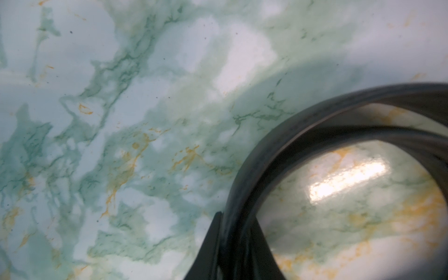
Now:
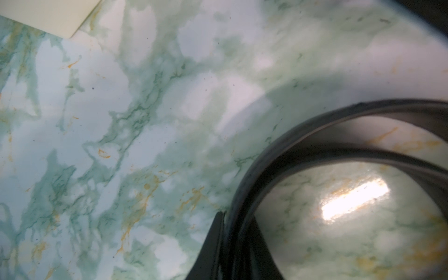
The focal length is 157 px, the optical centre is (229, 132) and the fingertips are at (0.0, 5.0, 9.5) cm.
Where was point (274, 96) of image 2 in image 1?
[280, 47]
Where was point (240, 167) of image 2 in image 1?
[239, 124]
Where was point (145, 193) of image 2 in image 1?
[133, 153]
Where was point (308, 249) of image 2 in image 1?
[302, 207]
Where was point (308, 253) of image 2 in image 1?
[302, 211]
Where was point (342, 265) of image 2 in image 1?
[334, 222]
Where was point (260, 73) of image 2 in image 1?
[267, 21]
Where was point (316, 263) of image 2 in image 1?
[310, 221]
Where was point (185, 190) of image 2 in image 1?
[178, 149]
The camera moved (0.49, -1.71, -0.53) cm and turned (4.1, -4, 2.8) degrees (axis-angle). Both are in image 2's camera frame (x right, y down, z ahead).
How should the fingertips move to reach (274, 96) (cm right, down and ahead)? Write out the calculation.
Match in image 1: (280, 47)
Lens distortion: small
Corrected for the turn = (280, 47) rotated by (-4.1, 4, -2.8) degrees = (286, 57)
Shift in y = 57 − 96 = -39 px
Pixels from centre = 57 − 132 = -75 px
Depth = (focal length × move down − pixels from centre × move ahead) / shift = (157 × (-1.71) − (-75) × (-0.53)) / (-39) = (-268.47 − 39.75) / (-39) = -308.22 / (-39) = 7.9 cm
Right of the camera = (x − centre x) × depth / focal length = (274 − 229) × 7.9 / 157 = 2.3 cm
Down from the camera = (y − centre y) × depth / focal length = (96 − 132) × 7.9 / 157 = -1.8 cm
Offset = (right, down, depth) − fingertips = (2.3, -1.8, 7.9) − (0.0, 5.0, 9.5) = (2.3, -6.8, -1.6) cm
Between the fingers? no
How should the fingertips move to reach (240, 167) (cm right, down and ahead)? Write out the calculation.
Match in image 1: (239, 124)
Lens distortion: small, but non-square pixels can throw off triangulation
Depth by eye ≈ 9.1 cm
Right of the camera = (x − centre x) × depth / focal length = (240 − 229) × 9.1 / 157 = 0.6 cm
Down from the camera = (y − centre y) × depth / focal length = (167 − 132) × 9.1 / 157 = 2.0 cm
Offset = (right, down, depth) − fingertips = (0.6, 2.0, 9.1) − (0.0, 5.0, 9.5) = (0.6, -3.0, -0.4) cm
Between the fingers? no
